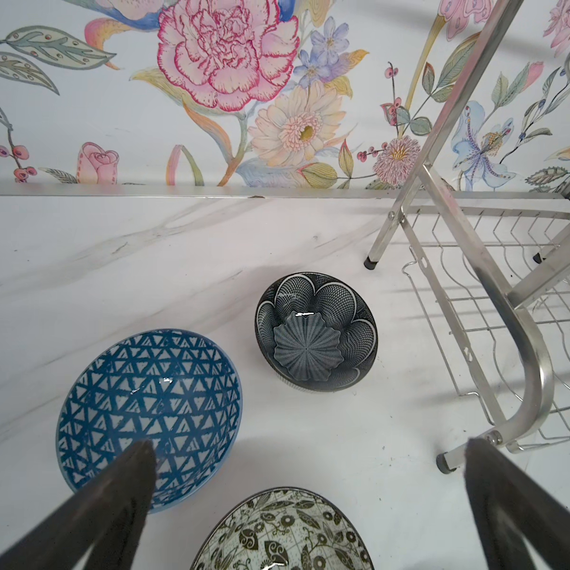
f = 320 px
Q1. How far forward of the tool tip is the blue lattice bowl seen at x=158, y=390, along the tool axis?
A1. 5.6 in

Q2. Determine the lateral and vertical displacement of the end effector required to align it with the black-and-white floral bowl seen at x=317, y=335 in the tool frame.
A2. 0.4 in to the right, 4.5 in down

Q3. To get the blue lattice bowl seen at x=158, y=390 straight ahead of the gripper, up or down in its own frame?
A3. down

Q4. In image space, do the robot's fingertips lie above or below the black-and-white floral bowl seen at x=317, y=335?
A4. below

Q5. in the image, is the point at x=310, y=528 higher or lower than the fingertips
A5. lower

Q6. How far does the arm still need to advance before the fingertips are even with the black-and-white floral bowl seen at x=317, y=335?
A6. 8.4 in

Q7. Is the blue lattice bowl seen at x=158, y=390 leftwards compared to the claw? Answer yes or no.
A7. yes

